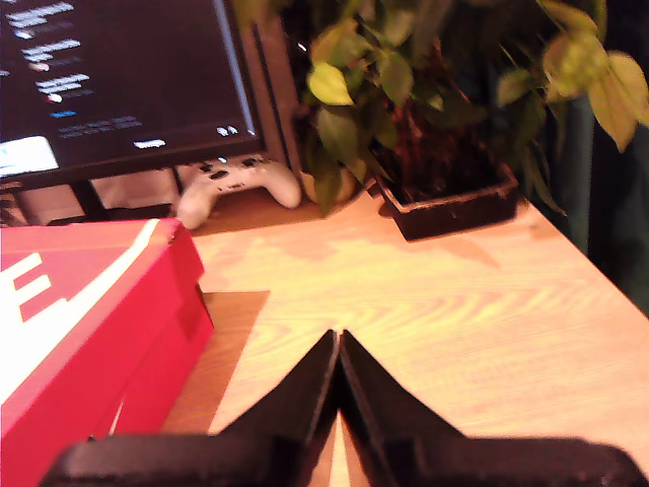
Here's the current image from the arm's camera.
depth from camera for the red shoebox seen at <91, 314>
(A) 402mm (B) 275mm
B
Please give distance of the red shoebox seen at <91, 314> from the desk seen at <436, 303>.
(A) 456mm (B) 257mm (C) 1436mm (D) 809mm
B
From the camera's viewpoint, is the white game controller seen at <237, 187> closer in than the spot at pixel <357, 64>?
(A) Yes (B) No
B
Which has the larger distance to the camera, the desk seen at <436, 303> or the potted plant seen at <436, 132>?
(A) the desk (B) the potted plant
B
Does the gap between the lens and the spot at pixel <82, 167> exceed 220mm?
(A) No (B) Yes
B
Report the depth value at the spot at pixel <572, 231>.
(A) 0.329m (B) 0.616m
B
